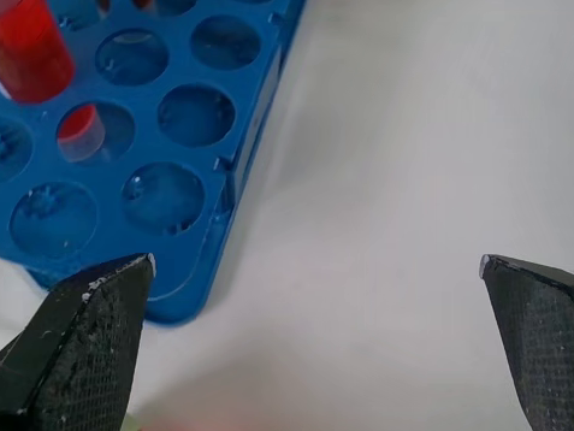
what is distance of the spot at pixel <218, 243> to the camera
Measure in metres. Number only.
0.195
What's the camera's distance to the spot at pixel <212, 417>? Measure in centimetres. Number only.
17.3
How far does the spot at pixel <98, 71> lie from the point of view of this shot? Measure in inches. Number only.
7.0
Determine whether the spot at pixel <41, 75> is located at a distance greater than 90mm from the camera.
Yes.
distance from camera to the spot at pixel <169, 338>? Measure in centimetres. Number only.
18.4
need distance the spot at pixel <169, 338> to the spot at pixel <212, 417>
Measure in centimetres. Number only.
3.4
